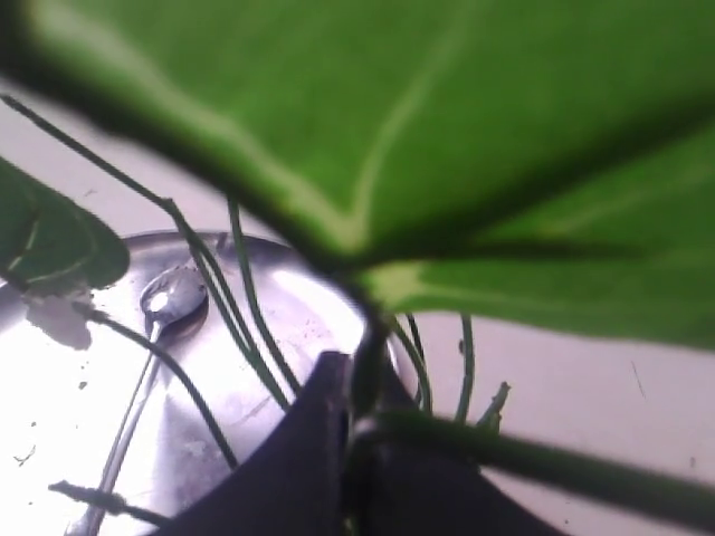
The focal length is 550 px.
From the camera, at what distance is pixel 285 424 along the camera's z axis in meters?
0.084

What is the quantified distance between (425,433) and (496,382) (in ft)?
0.853

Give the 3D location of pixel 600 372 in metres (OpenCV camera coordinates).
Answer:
(0.150, 0.078, 0.341)

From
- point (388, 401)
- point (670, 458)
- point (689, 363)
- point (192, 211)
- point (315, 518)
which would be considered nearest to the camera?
point (315, 518)

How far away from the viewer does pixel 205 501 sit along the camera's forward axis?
64 mm

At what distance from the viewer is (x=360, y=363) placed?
0.108m

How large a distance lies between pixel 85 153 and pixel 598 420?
0.449 m

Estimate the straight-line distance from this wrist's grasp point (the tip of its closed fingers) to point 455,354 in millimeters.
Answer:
235

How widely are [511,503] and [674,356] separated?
1.136 feet

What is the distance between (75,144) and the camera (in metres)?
0.498

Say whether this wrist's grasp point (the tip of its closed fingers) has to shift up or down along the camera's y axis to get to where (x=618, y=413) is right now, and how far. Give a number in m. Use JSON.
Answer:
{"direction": "down", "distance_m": 0.064}

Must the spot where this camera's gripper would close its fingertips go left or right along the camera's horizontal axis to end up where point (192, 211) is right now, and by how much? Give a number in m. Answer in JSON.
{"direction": "left", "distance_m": 0.128}

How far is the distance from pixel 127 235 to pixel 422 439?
1.221ft

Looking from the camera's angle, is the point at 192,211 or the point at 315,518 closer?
the point at 315,518

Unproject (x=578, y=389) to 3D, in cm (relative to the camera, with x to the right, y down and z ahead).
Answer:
(13.2, 8.5, 32.9)

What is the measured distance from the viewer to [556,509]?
0.272 metres

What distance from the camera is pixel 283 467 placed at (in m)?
0.074

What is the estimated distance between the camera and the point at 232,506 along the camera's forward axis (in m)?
0.064

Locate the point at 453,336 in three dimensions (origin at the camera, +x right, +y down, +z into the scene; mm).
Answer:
(63, 58, 355)

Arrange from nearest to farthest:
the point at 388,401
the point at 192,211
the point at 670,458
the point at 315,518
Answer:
the point at 315,518 → the point at 388,401 → the point at 670,458 → the point at 192,211

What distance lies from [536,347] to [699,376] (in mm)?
99

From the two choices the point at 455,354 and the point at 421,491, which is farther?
the point at 455,354

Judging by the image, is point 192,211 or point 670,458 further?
point 192,211

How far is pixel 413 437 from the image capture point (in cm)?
8.3

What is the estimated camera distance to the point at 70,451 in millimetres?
273

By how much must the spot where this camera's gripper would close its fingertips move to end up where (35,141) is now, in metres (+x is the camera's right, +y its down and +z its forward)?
(-0.287, -0.126, 0.379)
